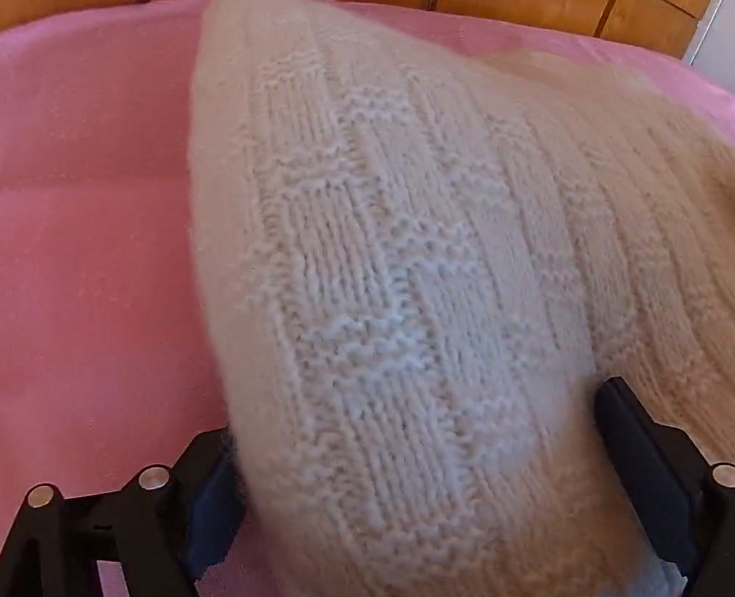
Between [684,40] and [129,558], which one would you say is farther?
[684,40]

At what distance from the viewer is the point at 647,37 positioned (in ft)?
2.33

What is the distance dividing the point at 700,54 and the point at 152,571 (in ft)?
4.11

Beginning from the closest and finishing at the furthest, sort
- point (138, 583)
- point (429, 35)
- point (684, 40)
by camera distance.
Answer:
1. point (138, 583)
2. point (429, 35)
3. point (684, 40)

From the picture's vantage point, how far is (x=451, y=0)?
54.2cm

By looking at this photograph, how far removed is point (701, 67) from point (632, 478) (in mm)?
1175

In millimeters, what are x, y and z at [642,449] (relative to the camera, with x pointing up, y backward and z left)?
(-33, -76, -56)

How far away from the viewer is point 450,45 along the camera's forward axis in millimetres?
364

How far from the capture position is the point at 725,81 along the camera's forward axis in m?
0.71

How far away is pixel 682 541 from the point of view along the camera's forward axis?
56mm

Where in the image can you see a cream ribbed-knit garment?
[413,309]

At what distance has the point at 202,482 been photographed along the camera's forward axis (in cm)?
7.8

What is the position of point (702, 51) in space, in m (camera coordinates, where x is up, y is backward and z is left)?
(0.605, -0.731, -0.794)

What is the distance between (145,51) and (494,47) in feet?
1.09

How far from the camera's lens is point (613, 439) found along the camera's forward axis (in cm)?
8.9

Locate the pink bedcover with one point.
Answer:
(23, 237)

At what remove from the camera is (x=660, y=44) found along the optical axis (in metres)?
0.74

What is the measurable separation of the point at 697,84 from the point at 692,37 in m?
0.35
